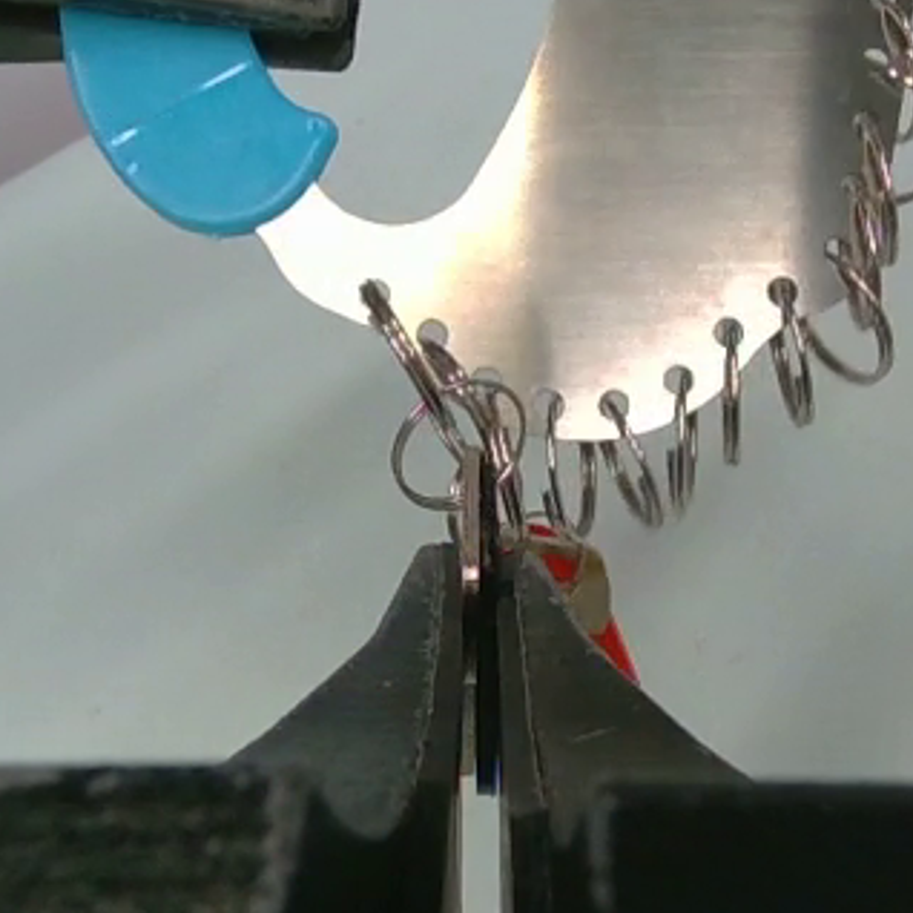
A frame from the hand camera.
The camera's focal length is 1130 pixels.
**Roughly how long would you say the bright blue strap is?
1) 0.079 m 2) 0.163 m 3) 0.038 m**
3) 0.038 m

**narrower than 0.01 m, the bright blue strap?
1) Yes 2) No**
2) No

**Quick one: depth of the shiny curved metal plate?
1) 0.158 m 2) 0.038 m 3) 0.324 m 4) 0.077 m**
1) 0.158 m

